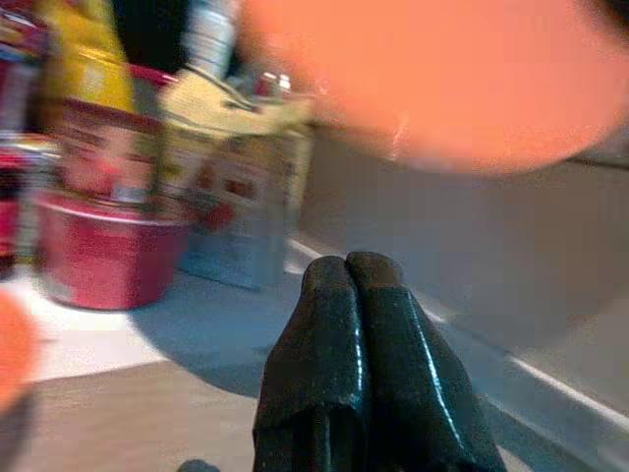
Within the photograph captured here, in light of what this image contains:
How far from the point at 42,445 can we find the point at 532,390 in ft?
1.063

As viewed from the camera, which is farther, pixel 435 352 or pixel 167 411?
pixel 167 411

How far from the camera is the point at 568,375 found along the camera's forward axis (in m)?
0.305

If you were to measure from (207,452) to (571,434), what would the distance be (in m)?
0.257

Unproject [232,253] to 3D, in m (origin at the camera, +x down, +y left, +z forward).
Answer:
(0.018, 0.091, 0.429)

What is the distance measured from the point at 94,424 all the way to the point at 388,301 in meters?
0.203

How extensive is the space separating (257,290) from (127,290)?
0.476 ft

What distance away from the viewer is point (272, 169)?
15.70 inches

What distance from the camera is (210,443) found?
0.697 feet

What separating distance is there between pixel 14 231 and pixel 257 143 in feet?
0.724

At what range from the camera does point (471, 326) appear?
366 millimetres

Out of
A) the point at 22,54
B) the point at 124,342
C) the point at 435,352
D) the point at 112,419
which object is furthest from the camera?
the point at 22,54

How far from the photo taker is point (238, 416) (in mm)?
242

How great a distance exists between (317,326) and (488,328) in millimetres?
331

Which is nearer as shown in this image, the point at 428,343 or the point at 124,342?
the point at 428,343

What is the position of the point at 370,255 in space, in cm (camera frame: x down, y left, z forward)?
(0.4, -1.2, 9.4)

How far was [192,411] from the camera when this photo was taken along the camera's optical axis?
23.4 cm

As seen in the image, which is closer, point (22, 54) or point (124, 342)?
point (124, 342)

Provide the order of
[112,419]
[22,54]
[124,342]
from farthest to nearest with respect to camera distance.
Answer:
[22,54], [124,342], [112,419]

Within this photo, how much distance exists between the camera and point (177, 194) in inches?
16.78

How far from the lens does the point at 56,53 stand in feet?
1.233

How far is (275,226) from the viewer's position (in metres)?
0.428

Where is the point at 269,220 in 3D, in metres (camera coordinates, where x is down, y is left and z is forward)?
(-0.016, 0.050, 0.420)
